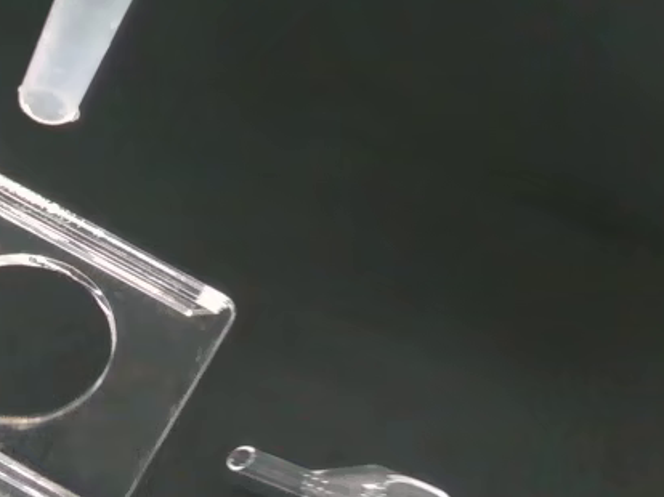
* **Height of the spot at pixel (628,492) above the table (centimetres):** 0.0
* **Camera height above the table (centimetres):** 40.1
